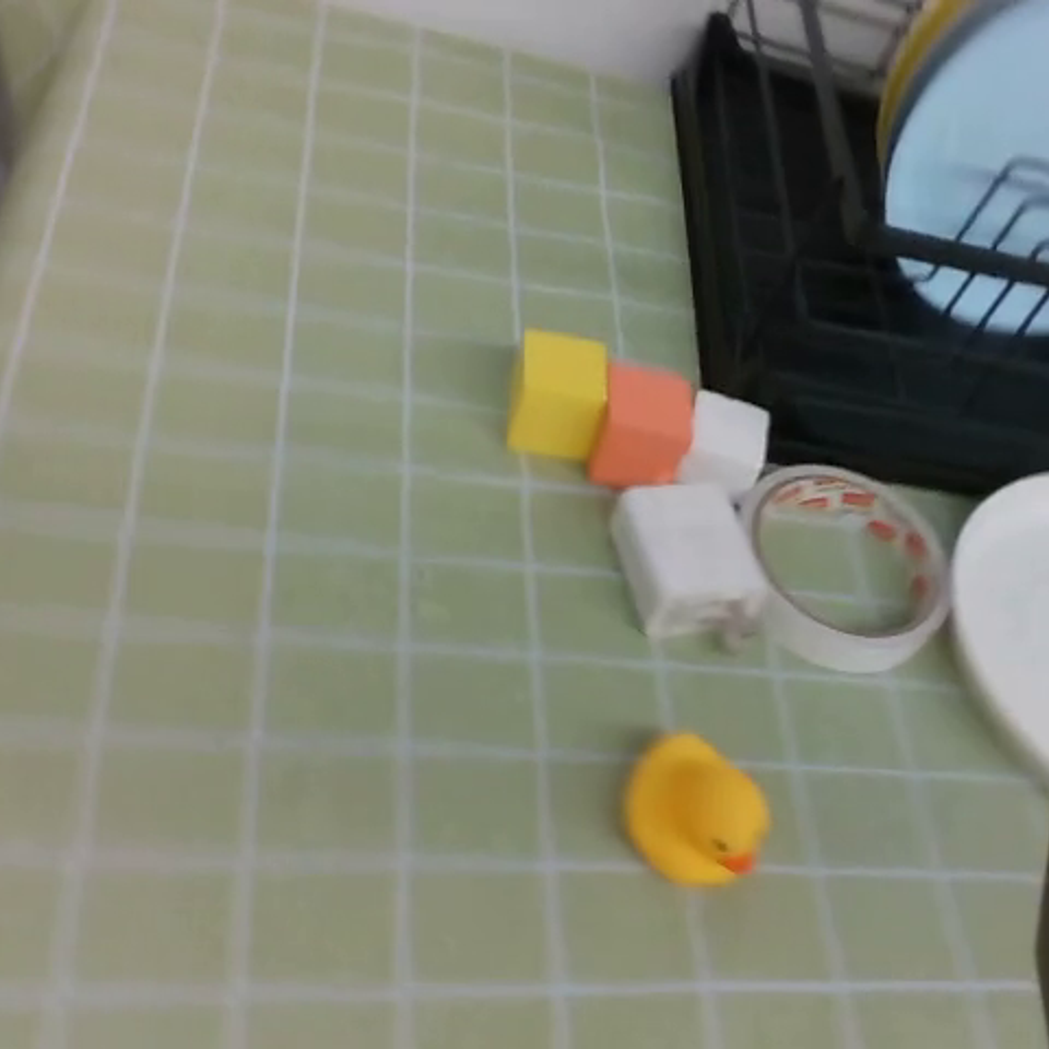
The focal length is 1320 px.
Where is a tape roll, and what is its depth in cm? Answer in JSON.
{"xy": [818, 490], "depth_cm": 56.1}
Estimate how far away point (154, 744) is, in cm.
42.1
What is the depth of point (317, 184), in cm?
60.1
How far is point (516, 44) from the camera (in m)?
0.71
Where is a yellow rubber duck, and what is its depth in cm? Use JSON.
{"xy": [693, 809], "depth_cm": 42.8}
